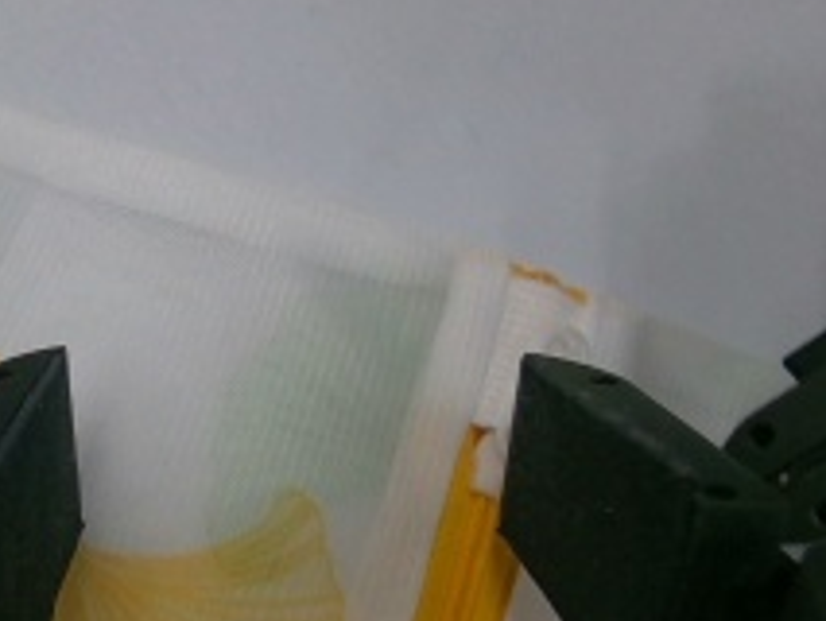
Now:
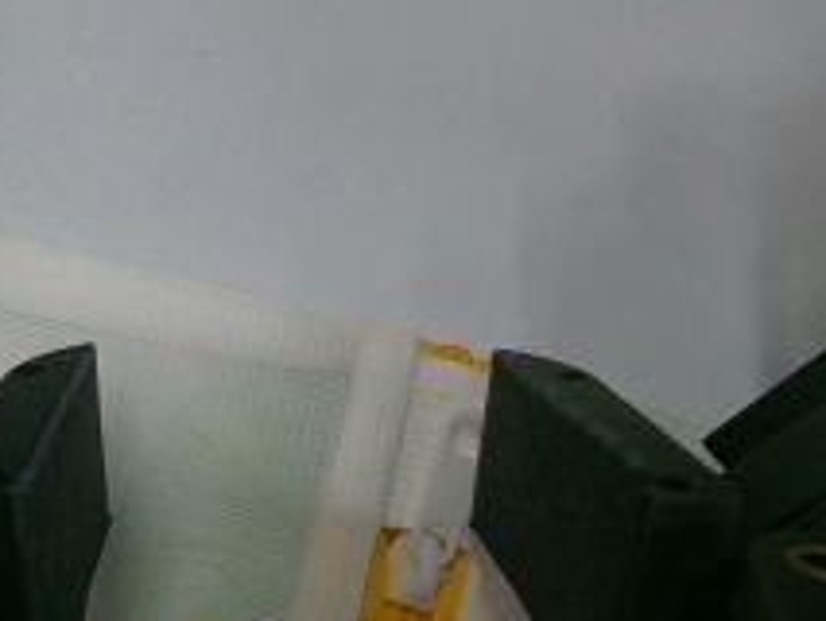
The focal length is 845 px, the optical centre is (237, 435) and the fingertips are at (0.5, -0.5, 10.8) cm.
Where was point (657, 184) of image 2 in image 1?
[740, 149]
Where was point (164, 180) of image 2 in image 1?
[276, 112]
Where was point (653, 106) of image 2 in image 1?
[739, 85]
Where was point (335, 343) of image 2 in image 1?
[432, 263]
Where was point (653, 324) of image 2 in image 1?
[733, 263]
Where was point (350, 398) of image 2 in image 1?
[445, 312]
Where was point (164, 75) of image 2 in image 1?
[280, 24]
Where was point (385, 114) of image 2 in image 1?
[484, 72]
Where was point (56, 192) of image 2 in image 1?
[177, 113]
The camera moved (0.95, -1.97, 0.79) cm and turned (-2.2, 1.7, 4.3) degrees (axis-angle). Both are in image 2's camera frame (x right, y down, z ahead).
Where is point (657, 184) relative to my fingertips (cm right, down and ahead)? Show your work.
Match in image 1: (740, 149)
Lens distortion: small
Corrected for the turn = (740, 149) rotated by (2.2, -1.7, -4.3) degrees = (690, 81)
Disparity in y = 81 − 184 = -103 px
Pixels from centre = 81 − 435 = -354 px
Depth = (focal length × move down − pixels from centre × move ahead) / disparity = (845 × (-1.97) − (-354) × 0.79) / (-103) = (-1664.65 − (-279.66)) / (-103) = -1384.99 / (-103) = 13.4 cm
Right of the camera = (x − centre x) × depth / focal length = (657 − 237) × 13.4 / 845 = 6.7 cm
Down from the camera = (y − centre y) × depth / focal length = (184 − 435) × 13.4 / 845 = -4.0 cm
Offset = (right, down, depth) − fingertips = (6.7, -4.0, 13.4) − (0.5, -0.5, 10.8) = (6.2, -3.5, 2.6) cm
Between the fingers? no
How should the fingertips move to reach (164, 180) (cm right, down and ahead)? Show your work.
Match in image 1: (276, 112)
Lens distortion: small
Corrected for the turn = (276, 112) rotated by (2.2, -1.7, -4.3) degrees = (225, 73)
Disparity in y = 73 − 180 = -107 px
Pixels from centre = 73 − 435 = -362 px
Depth = (focal length × move down − pixels from centre × move ahead) / disparity = (845 × (-1.97) − (-362) × 0.79) / (-107) = (-1664.65 − (-285.98)) / (-107) = -1378.67 / (-107) = 12.9 cm
Right of the camera = (x − centre x) × depth / focal length = (164 − 237) × 12.9 / 845 = -1.1 cm
Down from the camera = (y − centre y) × depth / focal length = (180 − 435) × 12.9 / 845 = -3.9 cm
Offset = (right, down, depth) − fingertips = (-1.1, -3.9, 12.9) − (0.5, -0.5, 10.8) = (-1.6, -3.4, 2.1) cm
Between the fingers? no
